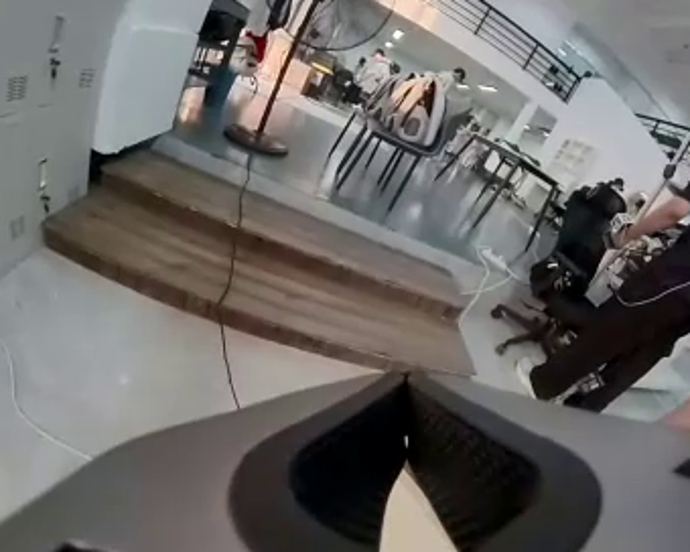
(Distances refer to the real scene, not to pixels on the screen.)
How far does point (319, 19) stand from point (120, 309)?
5.682m

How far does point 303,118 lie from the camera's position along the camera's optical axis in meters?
2.858

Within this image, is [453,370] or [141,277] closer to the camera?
[141,277]

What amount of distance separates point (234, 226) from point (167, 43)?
0.818 metres

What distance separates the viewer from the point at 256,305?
110.9cm

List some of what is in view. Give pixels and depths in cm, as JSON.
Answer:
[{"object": "wooden step", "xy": [248, 260], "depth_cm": 125.6}]

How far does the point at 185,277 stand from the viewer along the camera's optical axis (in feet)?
3.473

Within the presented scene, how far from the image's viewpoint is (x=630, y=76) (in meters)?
4.340

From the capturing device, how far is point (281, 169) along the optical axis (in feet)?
5.418

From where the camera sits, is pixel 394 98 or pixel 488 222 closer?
pixel 394 98

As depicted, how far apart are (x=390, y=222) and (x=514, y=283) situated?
92.9 centimetres

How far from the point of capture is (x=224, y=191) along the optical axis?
1.393 metres

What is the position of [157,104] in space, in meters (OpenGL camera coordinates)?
(-0.876, 0.727, -1.170)

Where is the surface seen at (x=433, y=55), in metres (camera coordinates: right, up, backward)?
(1.713, 4.546, -5.121)

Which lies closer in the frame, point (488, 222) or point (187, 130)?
point (187, 130)

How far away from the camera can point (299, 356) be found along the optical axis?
113.6 cm

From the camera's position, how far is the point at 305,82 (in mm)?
4138

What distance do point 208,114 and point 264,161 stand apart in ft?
2.167
